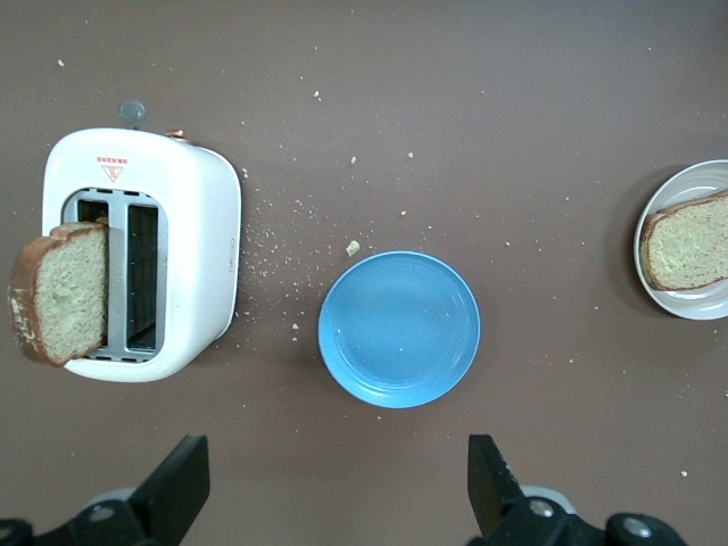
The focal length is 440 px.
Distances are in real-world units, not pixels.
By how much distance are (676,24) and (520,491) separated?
2.052ft

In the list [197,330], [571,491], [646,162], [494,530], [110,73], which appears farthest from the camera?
[571,491]

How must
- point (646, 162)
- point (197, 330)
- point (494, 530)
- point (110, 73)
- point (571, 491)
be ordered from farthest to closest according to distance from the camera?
point (571, 491) → point (646, 162) → point (110, 73) → point (197, 330) → point (494, 530)

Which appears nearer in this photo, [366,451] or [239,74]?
[239,74]

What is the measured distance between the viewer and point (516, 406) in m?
0.59

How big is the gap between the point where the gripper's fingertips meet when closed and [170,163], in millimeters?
298

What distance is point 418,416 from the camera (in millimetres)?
583

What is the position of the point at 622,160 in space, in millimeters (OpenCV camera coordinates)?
(315, -145, 540)

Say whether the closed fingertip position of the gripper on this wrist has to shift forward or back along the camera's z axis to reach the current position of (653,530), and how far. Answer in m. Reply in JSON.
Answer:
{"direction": "back", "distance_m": 0.072}

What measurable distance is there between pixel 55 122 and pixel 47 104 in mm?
21

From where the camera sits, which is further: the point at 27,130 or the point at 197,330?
the point at 27,130

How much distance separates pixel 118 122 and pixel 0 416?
0.40m

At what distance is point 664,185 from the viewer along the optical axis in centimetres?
52.6

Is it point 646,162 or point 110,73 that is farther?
point 646,162

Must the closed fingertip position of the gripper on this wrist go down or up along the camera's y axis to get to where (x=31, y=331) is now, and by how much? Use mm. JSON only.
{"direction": "up", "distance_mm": 24}

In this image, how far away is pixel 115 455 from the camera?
570 millimetres

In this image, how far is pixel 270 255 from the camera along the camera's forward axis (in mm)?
538

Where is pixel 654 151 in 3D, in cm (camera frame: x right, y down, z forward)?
(35.4, -15.6, 54.0)

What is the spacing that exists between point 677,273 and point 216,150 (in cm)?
58.4

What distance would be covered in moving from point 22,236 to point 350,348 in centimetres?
41.5

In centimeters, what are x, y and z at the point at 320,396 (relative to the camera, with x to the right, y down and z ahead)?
(-6.1, 15.3, 57.1)

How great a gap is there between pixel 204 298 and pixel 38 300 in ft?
0.43

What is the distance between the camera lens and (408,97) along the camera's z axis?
1.696ft

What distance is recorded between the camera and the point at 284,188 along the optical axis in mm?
527

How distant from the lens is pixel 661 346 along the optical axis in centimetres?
58.2

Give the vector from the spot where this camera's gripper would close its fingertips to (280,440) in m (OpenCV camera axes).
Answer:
(-0.104, 0.152, 0.414)

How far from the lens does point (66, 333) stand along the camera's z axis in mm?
342
